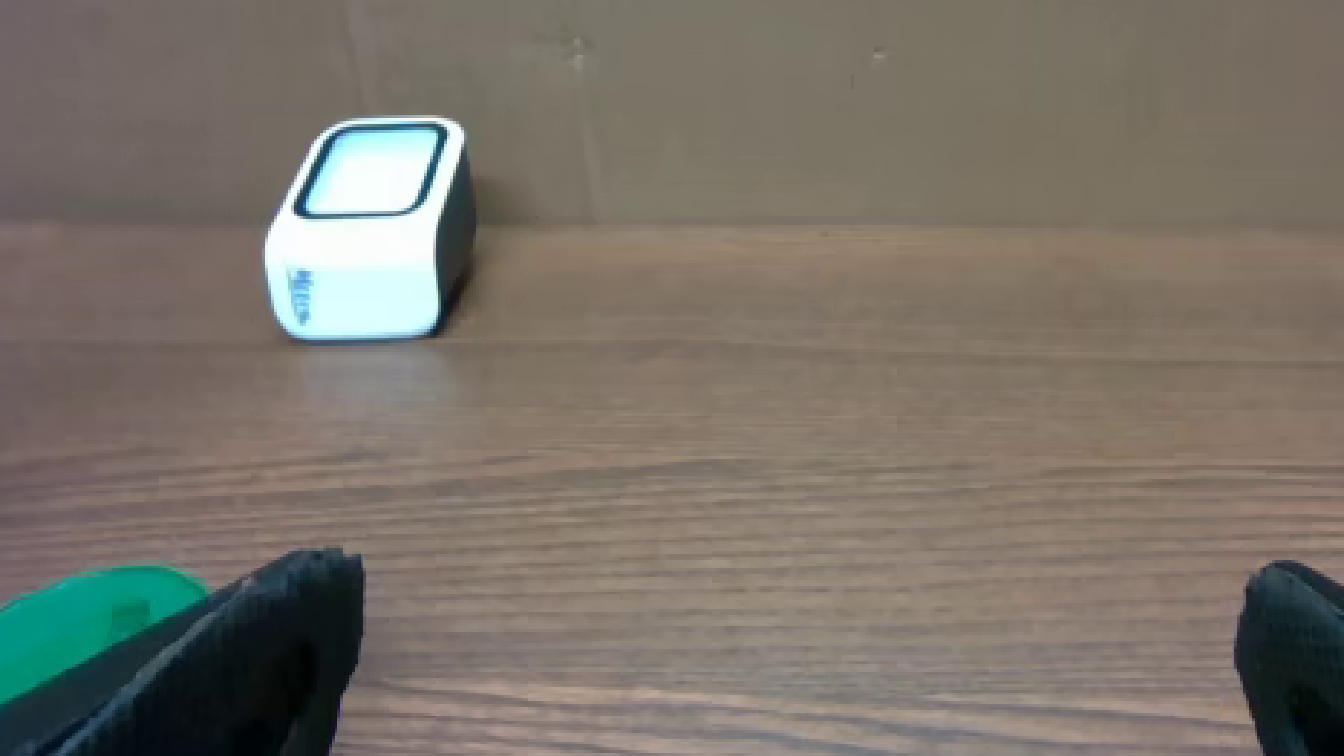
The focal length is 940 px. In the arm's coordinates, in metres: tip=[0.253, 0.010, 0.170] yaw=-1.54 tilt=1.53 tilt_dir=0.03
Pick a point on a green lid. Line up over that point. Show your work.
Green lid: pixel (90, 610)
Going straight down, the gripper lands: below the picture
Gap right in the picture ≈ -0.176 m
Gap up in the picture ≈ 0.093 m
Picture right, in the arm's axes = (cos(yaw), sin(yaw)) = (cos(-1.54), sin(-1.54)) = (0.031, -1.000)
Picture up, in the arm's axes = (-sin(yaw), cos(yaw)) = (1.000, 0.031)
Move = gap right * picture right + gap up * picture up = -0.176 * (0.031, -1.000) + 0.093 * (1.000, 0.031) = (0.088, 0.179) m
New position = tip + move = (0.253, 0.010) + (0.088, 0.179) = (0.341, 0.189) m
Length of the move = sqrt(0.088^2 + 0.179^2) = 0.199 m
Lined up before moving (within 0.02 m)? 0.199 >= 0.02, so no
